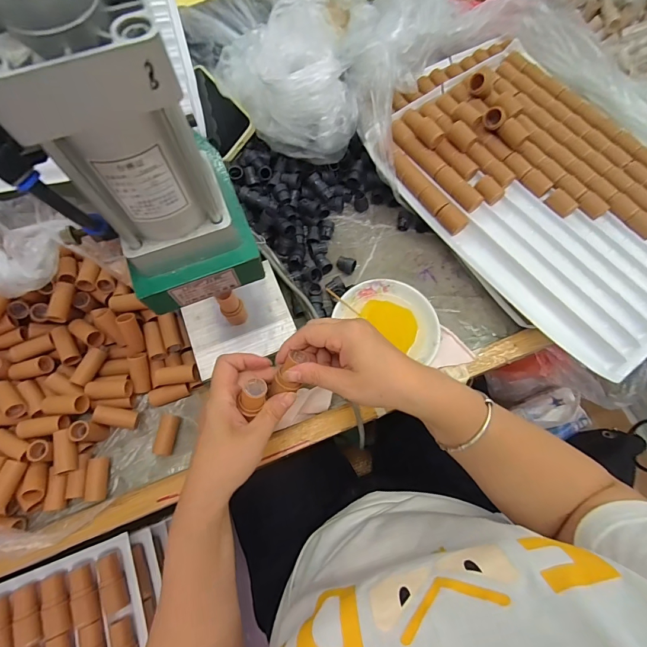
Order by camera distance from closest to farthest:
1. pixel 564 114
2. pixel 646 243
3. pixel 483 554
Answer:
pixel 483 554
pixel 646 243
pixel 564 114

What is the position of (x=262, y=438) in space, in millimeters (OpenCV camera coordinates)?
(-54, 101, 320)

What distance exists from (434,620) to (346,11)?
1.861 ft

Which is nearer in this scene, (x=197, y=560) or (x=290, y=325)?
(x=197, y=560)

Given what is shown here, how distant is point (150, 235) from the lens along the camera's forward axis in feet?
0.78

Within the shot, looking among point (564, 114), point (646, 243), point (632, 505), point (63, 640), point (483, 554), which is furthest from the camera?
point (564, 114)

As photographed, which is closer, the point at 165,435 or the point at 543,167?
the point at 165,435

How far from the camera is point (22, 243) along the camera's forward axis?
37.8cm

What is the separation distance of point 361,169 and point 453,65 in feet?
0.82

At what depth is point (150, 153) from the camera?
18.5 cm

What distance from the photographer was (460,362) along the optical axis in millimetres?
444

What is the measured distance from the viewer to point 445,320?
493 millimetres

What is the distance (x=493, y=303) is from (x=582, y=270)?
4.22 inches

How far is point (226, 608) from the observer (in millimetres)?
310

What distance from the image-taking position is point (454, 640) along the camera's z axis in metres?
0.20

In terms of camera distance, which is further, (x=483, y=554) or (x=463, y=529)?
(x=463, y=529)

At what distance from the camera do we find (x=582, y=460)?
32.3 cm

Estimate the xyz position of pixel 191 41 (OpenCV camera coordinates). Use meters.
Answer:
(-0.196, -0.420, 0.543)

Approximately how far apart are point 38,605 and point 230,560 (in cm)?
25.7

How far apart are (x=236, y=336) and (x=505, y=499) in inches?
12.84

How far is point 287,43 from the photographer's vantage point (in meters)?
0.41

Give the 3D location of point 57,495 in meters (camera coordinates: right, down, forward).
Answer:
(-0.291, 0.188, 0.399)

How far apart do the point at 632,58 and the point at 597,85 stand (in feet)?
0.41
